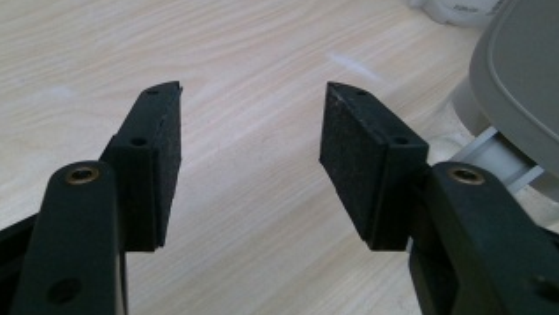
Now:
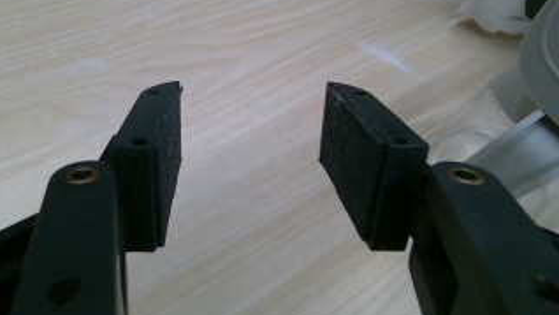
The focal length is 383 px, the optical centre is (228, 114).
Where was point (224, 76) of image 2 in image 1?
[191, 97]
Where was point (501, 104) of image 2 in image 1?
[460, 118]
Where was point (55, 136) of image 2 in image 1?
[18, 170]
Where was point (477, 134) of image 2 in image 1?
[448, 141]
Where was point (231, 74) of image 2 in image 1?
[198, 95]
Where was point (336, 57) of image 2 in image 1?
[305, 70]
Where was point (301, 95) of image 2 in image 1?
[270, 112]
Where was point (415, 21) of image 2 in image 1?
[383, 29]
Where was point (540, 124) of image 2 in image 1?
[494, 140]
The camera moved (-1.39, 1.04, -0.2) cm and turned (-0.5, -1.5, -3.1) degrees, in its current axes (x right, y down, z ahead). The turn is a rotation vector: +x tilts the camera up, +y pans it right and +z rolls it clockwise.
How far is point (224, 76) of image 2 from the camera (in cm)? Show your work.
In image 1: (191, 97)
Lens distortion: small
Without the rotation = (191, 97) rotated by (0.5, 1.5, 3.1) degrees = (202, 92)
Shift in x = 202 - 224 = -22 px
Pixels from centre = 202 - 228 = -26 px
Depth = (focal length × move right - pixels from centre × move ahead) / shift = (383 × (-1.39) - (-26) × (-0.2)) / (-22) = (-532.37 - 5.2) / (-22) = -537.57 / (-22) = 24.4 cm
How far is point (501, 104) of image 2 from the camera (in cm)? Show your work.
In image 1: (460, 118)
Lens distortion: small
Without the rotation = (460, 118) rotated by (0.5, 1.5, 3.1) degrees = (473, 128)
Shift in x = 473 - 501 = -28 px
Pixels from centre = 473 - 228 = 245 px
Depth = (focal length × move right - pixels from centre × move ahead) / shift = (383 × (-1.39) - 245 × (-0.2)) / (-28) = (-532.37 - (-49)) / (-28) = -483.37 / (-28) = 17.3 cm
